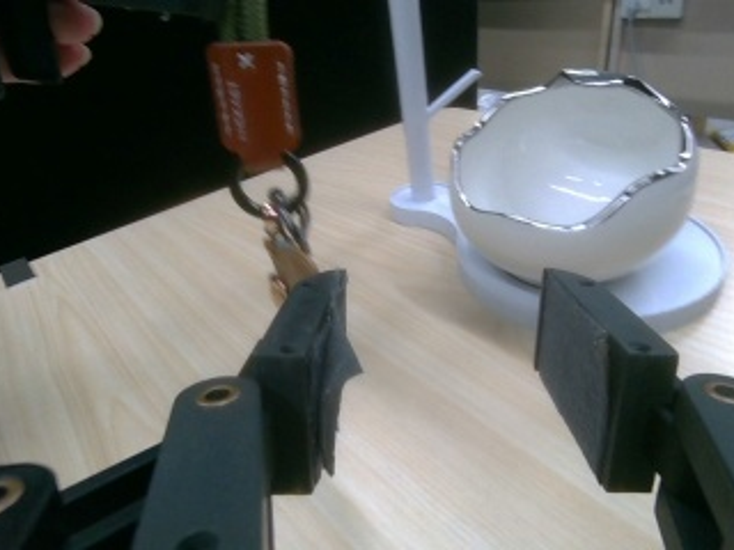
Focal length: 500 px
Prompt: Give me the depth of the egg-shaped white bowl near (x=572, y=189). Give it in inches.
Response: It's 13 inches away.

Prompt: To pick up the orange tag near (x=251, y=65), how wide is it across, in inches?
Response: Best guess: 1 inch.

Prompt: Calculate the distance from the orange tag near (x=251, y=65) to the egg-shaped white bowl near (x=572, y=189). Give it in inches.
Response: Estimated: 9 inches.

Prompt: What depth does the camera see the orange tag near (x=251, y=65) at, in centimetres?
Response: About 15 centimetres from the camera.

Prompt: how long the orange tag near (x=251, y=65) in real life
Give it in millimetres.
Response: Around 38 millimetres long.

